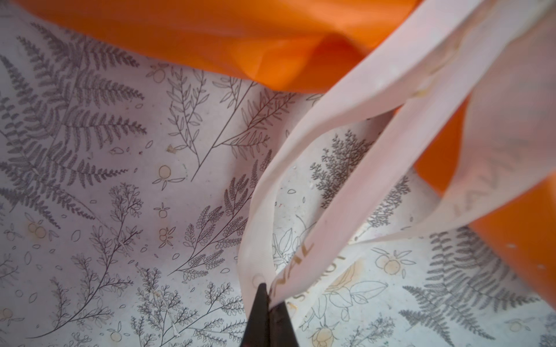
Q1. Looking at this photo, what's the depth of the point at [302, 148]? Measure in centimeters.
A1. 12.1 centimetres

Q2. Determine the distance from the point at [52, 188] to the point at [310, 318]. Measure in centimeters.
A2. 20.5 centimetres

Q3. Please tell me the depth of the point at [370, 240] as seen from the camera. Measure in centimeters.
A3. 13.1 centimetres

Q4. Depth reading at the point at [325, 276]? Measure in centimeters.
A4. 13.6 centimetres

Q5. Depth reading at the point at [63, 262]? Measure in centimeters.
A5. 14.6 centimetres

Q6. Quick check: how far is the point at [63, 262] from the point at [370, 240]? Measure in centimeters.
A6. 22.5 centimetres

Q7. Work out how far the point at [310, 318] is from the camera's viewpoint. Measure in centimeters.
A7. 14.4 centimetres

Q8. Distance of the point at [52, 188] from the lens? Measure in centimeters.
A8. 13.6 centimetres

